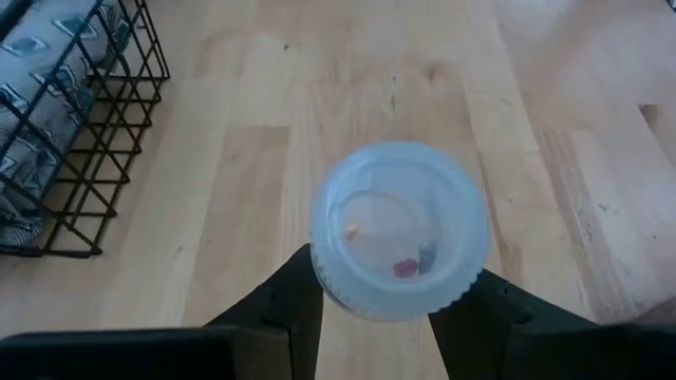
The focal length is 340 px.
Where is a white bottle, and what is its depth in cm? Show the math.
Location: (399, 232)
Endpoints: (400, 141), (400, 320)
Span in pixels = 320 − 141 = 179 px
Real span ≈ 3.7 cm
Depth = focal length × real span ÷ span in pixels = 340 × 3.7 ÷ 179 = 7.0 cm
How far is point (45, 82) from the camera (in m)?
0.177
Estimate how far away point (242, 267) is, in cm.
20.5
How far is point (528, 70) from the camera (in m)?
0.295
